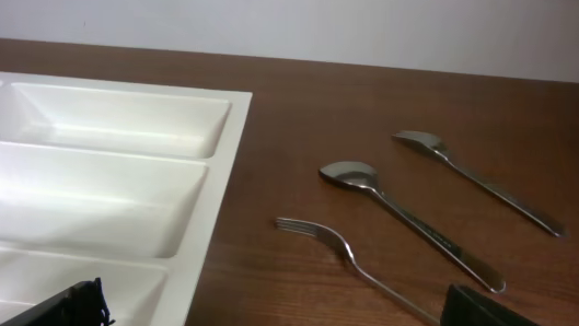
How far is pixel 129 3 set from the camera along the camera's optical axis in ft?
1.795

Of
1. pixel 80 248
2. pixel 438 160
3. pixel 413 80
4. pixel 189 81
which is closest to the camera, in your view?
pixel 80 248

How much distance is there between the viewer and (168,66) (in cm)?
54.8

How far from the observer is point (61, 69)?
1.695ft

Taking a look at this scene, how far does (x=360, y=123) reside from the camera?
455 mm

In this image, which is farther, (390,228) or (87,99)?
(87,99)

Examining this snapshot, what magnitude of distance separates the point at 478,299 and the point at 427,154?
34.6 cm

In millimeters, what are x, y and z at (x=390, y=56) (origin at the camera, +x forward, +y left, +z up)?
(587, -162, 173)

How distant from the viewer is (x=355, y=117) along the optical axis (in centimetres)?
46.3

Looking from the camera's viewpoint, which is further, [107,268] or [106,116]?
[106,116]

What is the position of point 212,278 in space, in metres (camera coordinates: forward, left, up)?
(0.265, 0.058, -0.088)

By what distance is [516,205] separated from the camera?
35.1 cm

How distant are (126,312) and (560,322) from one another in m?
0.306

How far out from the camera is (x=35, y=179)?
308mm

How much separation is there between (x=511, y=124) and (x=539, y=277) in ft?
0.828

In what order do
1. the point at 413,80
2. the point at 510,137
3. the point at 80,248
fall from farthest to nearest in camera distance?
the point at 413,80
the point at 510,137
the point at 80,248

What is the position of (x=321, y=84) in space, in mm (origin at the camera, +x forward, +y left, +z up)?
(531, -46, 116)

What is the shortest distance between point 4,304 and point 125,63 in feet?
1.336

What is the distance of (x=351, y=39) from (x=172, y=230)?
42.4cm

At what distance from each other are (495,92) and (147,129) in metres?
0.498

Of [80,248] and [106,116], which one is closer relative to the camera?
[80,248]

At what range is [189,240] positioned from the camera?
0.231m

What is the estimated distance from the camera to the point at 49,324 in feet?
0.227
